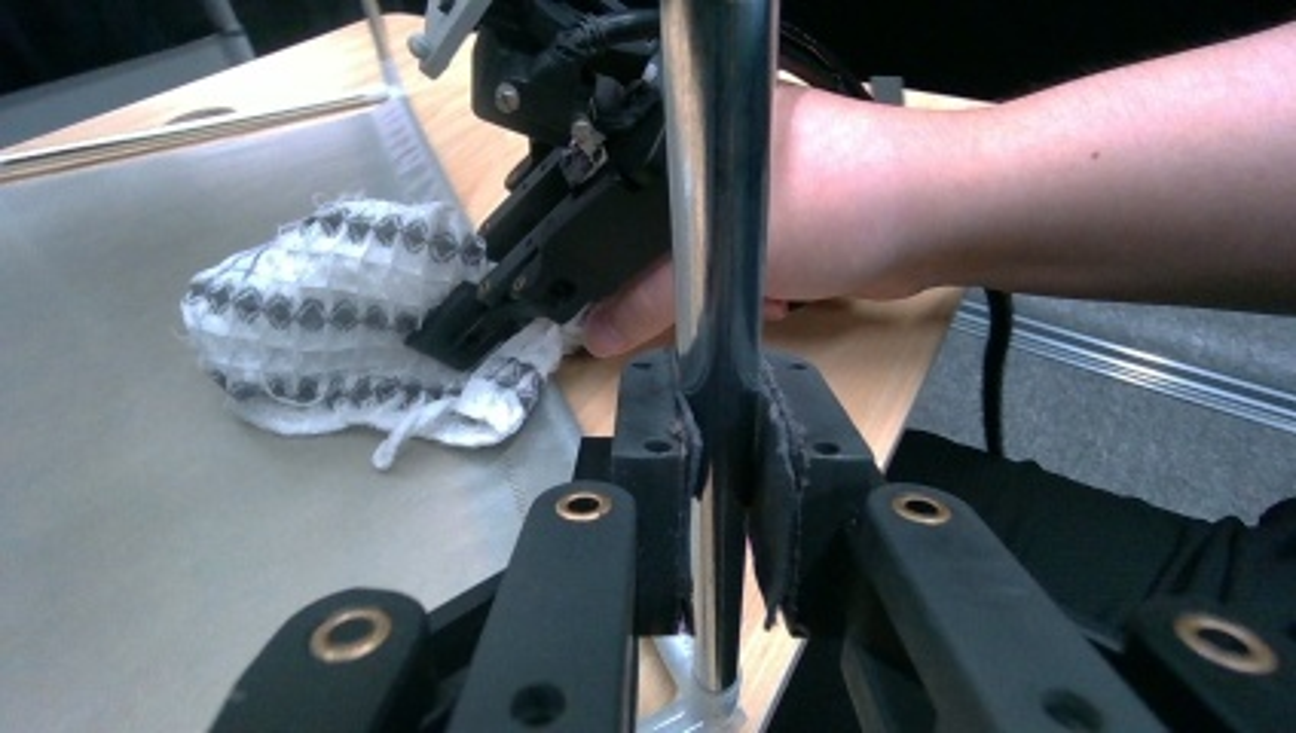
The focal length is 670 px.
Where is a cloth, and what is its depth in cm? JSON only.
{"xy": [304, 313], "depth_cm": 22.6}
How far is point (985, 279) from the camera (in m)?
0.224
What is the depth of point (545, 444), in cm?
23.3
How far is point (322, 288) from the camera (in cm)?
22.4
